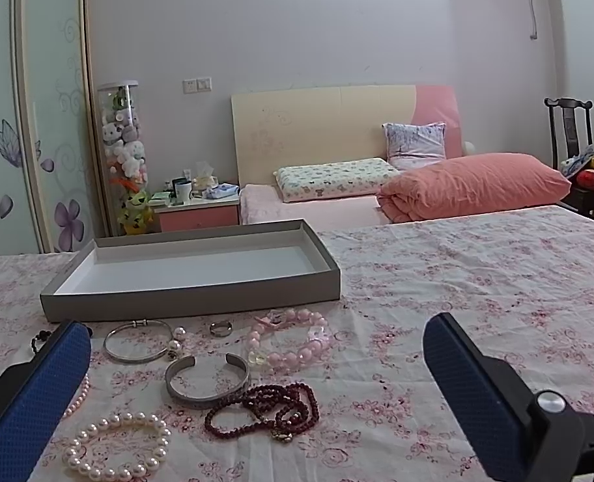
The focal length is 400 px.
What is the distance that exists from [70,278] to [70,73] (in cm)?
192.3

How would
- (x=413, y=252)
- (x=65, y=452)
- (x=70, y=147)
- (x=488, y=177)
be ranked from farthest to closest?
(x=70, y=147)
(x=488, y=177)
(x=413, y=252)
(x=65, y=452)

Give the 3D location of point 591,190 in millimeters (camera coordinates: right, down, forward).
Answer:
(1761, -243, 1901)

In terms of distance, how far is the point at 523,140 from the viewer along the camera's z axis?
2640 mm

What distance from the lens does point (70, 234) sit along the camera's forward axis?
5.879 feet

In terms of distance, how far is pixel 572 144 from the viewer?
7.200ft

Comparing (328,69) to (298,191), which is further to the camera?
(328,69)

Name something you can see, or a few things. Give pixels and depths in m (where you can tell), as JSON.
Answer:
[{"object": "silver cuff", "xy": [205, 380], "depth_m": 0.296}, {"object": "small ring", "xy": [221, 328]}, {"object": "pink bead bracelet", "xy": [290, 345]}, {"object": "white pearl bracelet", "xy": [119, 447]}, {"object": "shallow grey tray", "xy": [194, 299], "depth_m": 0.387}, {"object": "coral pillow", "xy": [474, 185], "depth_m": 1.312}]

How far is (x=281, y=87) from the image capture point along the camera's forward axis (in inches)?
90.04

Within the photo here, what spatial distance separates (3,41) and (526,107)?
3.27 m

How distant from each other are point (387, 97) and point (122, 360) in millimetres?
2365

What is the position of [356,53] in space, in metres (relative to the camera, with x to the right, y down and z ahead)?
(0.391, -1.151, 2.290)

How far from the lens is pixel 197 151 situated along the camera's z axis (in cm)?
232.7

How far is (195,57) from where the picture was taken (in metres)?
2.15

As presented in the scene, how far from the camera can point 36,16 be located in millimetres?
1359

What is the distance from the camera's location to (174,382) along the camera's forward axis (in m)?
0.29

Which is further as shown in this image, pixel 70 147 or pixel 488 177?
pixel 70 147

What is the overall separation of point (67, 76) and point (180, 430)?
2170 mm
